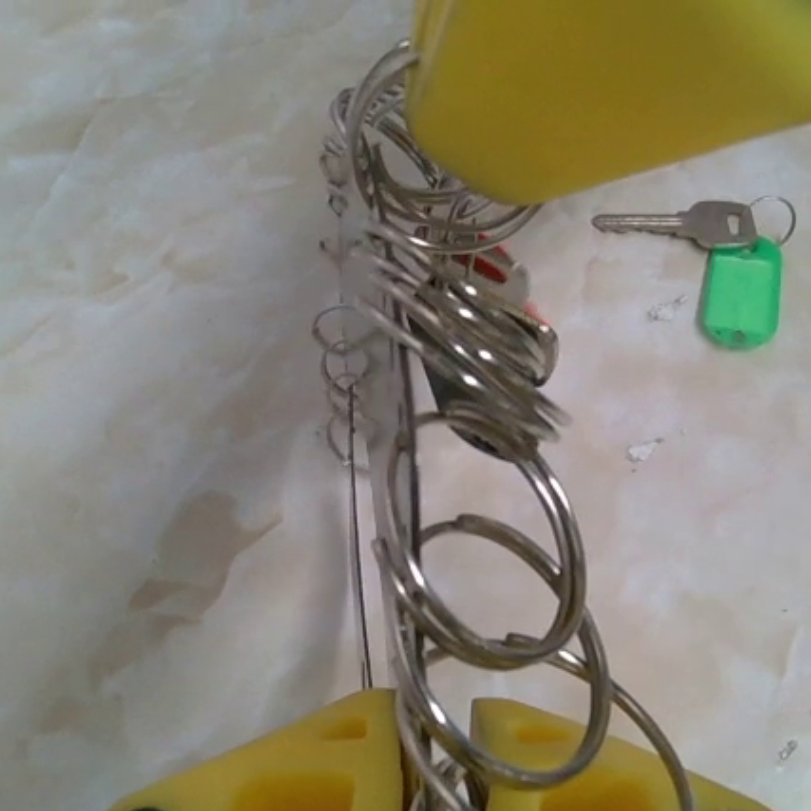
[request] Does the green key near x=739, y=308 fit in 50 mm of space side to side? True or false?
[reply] true
